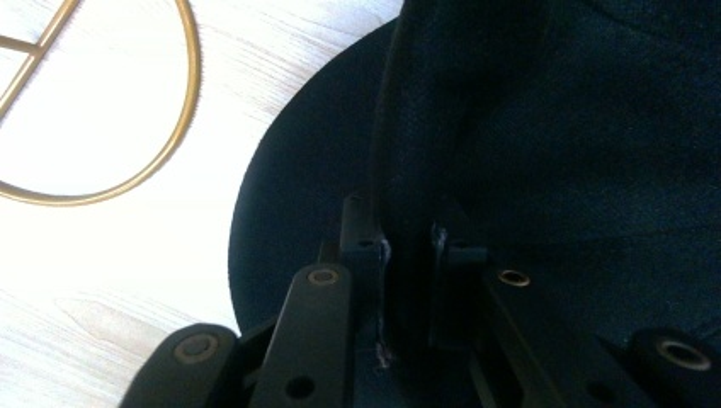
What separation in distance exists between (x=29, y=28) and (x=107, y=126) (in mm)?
57

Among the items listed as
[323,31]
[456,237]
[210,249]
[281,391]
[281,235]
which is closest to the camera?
[281,391]

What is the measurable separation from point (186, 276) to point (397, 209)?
171 millimetres

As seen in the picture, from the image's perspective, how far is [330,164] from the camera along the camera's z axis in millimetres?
150

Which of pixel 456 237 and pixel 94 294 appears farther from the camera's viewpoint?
pixel 94 294

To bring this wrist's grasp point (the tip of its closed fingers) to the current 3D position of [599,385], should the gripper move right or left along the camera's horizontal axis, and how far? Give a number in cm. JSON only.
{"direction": "right", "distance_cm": 2.3}

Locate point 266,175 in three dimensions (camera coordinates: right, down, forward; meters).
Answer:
(-0.039, -0.011, 0.154)

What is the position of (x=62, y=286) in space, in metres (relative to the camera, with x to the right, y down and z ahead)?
(-0.174, 0.049, 0.215)

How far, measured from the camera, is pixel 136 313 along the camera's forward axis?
0.220m

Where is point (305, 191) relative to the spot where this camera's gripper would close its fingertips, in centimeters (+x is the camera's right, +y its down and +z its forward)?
(-3.2, -1.2, 4.2)

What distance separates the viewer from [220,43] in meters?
0.190

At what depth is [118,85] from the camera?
7.56 inches

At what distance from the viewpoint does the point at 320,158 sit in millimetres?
150

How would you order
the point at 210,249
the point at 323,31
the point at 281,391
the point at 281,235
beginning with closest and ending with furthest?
1. the point at 281,391
2. the point at 281,235
3. the point at 323,31
4. the point at 210,249

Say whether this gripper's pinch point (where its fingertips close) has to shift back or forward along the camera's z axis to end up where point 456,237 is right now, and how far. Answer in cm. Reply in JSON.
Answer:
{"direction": "back", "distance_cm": 2.9}

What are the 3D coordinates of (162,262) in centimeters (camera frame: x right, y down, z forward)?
(-11.5, 3.4, 21.4)

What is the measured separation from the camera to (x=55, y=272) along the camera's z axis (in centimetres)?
21.3

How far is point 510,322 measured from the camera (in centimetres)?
6.2

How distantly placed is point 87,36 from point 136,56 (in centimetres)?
2.5

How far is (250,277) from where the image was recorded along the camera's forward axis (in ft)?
0.541

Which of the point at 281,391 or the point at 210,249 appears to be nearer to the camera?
the point at 281,391

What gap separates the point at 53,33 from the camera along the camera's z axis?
0.185 meters

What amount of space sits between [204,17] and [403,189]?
15.9 centimetres

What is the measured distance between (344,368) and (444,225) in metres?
0.046

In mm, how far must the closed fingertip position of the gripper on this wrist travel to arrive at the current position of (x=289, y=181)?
58

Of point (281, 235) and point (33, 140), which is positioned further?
point (33, 140)

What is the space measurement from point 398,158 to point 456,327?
0.042 metres
